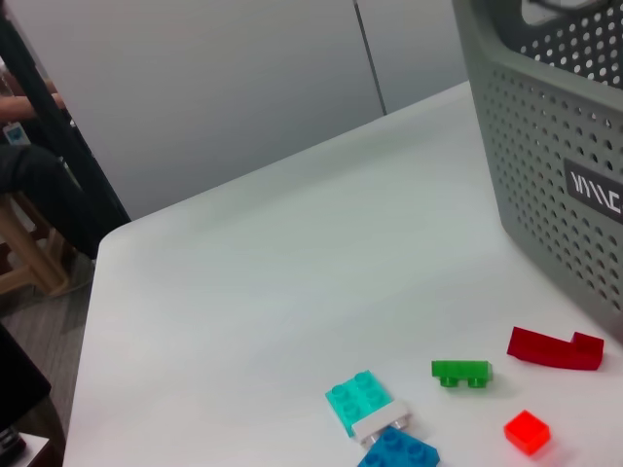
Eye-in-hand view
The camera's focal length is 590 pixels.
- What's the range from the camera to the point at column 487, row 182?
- About 50.9 centimetres.
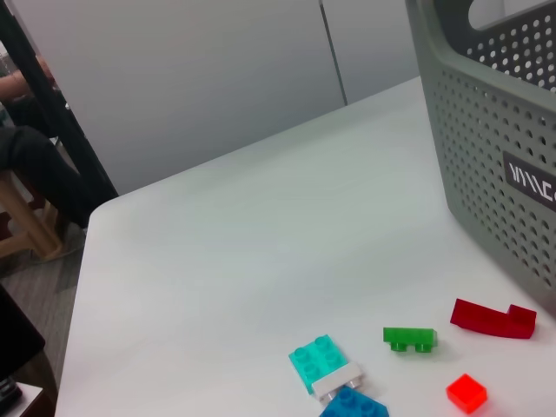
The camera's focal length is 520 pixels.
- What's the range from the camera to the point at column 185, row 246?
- About 53.8 centimetres.
